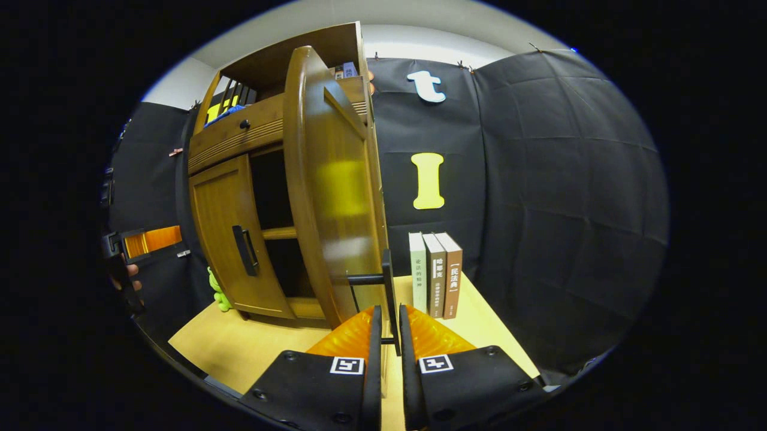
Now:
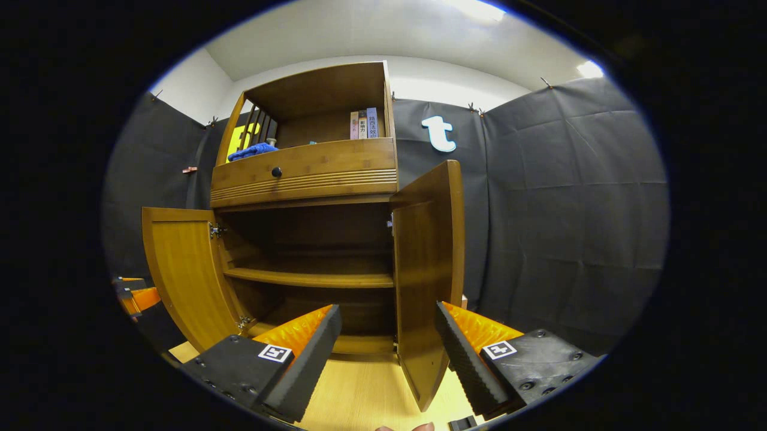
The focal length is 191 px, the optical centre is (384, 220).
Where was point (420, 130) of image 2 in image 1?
[406, 83]
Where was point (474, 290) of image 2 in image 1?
[473, 245]
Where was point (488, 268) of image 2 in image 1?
[488, 222]
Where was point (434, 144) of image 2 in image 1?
[421, 95]
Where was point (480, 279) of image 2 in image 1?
[479, 233]
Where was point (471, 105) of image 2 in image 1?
[460, 63]
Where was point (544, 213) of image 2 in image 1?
[543, 164]
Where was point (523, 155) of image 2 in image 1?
[517, 106]
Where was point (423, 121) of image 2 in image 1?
[408, 75]
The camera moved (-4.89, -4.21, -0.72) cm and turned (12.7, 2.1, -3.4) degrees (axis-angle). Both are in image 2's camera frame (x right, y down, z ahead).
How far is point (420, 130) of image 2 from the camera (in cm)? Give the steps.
Same point in image 1: (406, 83)
Lens distortion: too large to triangulate
Estimated depth ≈ 65.9 cm
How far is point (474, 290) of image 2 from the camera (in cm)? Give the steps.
Same point in image 1: (473, 245)
Lens distortion: too large to triangulate
Estimated depth ≈ 72.7 cm
